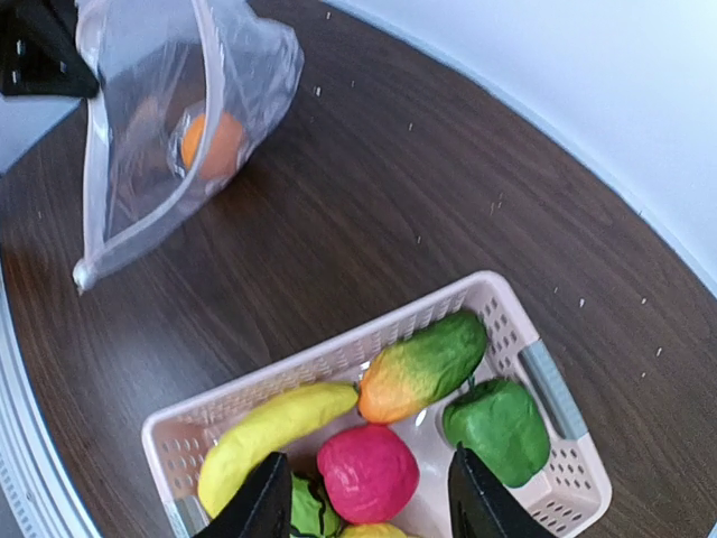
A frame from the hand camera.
How far left or right of the fingertips is the green ball located at <315, 520>?
(1) 35 mm to the left
(2) 35 mm to the right
Answer: 1
How far in front of the tool tip does the green ball located at <315, 520> sit along the approach axis, ignoring sideways offset?
(1) 116 mm
(2) 40 mm
(3) 68 mm
(4) 24 mm
Answer: 3
